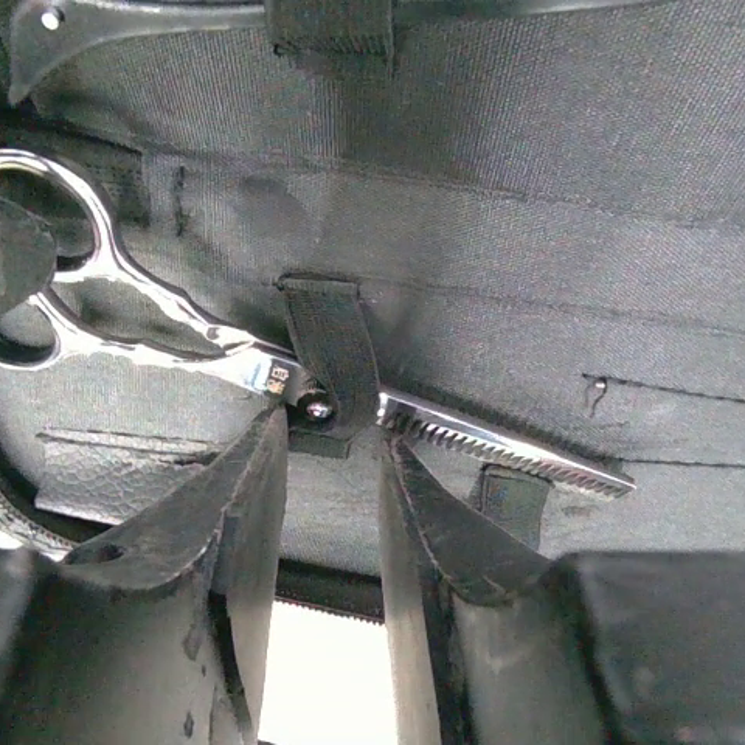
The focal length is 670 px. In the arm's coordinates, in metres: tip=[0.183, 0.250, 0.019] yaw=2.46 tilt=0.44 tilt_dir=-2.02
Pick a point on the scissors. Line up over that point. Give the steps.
Scissors: pixel (258, 365)
Going straight down, the gripper lands at: (328, 450)
Gap right in the image ~ -0.014 m
Gap up in the image ~ 0.021 m
Image right, in the arm's axes = (cos(yaw), sin(yaw)) = (cos(2.46), sin(2.46)) = (-0.777, 0.630)
Image up, in the arm's axes = (-sin(yaw), cos(yaw)) = (-0.630, -0.777)
Move = gap right * image right + gap up * image up = -0.014 * (-0.777, 0.630) + 0.021 * (-0.630, -0.777) = (-0.002, -0.025) m
New position = tip + move = (0.183, 0.250) + (-0.002, -0.025) = (0.181, 0.225) m
Distance to move = sqrt((-0.002)**2 + (-0.025)**2) = 0.025 m
Already lined up (within 0.02 m)? 0.025 >= 0.02, so no
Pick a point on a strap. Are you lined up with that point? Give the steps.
Strap: pixel (326, 318)
Going straight down, the gripper lands at: (328, 450)
Gap right in the image ~ 0.000 m
Gap up in the image ~ 0.031 m
Image right, in the arm's axes = (cos(yaw), sin(yaw)) = (cos(2.46), sin(2.46)) = (-0.777, 0.630)
Image up, in the arm's axes = (-sin(yaw), cos(yaw)) = (-0.630, -0.777)
Move = gap right * image right + gap up * image up = 0.000 * (-0.777, 0.630) + 0.031 * (-0.630, -0.777) = (-0.020, -0.024) m
New position = tip + move = (0.183, 0.250) + (-0.020, -0.024) = (0.163, 0.226) m
Distance to move = sqrt((-0.020)**2 + (-0.024)**2) = 0.031 m
Lined up (within 0.02 m)? 0.031 >= 0.02, so no
